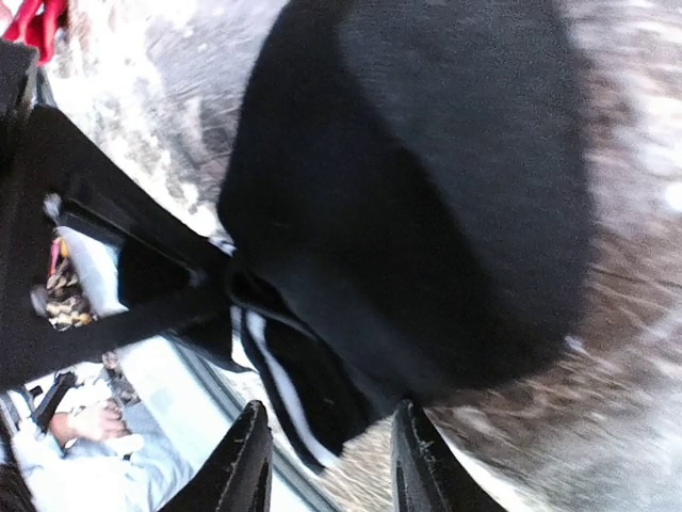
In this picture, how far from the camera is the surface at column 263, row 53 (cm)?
7.6

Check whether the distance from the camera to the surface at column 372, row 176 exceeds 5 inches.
No.

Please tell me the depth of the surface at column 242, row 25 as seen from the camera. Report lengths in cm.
7.6

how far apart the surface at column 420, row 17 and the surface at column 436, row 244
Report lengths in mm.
41

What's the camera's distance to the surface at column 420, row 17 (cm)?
5.1

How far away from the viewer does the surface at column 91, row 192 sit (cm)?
7.6

